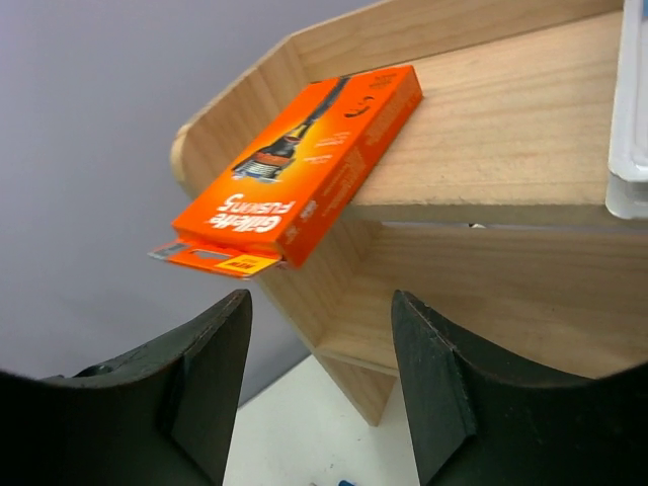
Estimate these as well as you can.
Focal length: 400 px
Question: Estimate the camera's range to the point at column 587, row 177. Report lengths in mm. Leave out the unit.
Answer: 172

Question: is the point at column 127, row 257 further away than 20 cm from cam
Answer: Yes.

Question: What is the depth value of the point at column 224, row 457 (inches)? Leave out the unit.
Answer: 4.3

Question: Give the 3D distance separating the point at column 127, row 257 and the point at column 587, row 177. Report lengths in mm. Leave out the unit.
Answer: 523

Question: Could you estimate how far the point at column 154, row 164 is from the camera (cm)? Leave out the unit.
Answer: 49.8

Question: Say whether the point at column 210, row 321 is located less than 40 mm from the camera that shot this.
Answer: No.

